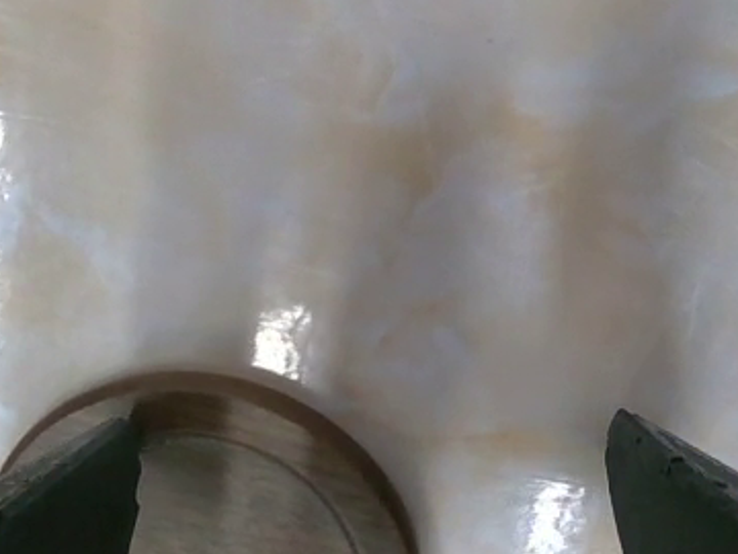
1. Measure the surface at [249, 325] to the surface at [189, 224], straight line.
approx. 2.1cm
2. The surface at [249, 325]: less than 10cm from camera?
nope
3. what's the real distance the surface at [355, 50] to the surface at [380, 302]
approx. 4.4cm
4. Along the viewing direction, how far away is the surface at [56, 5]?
approx. 14.1cm
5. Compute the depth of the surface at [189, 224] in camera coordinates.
approx. 14.8cm
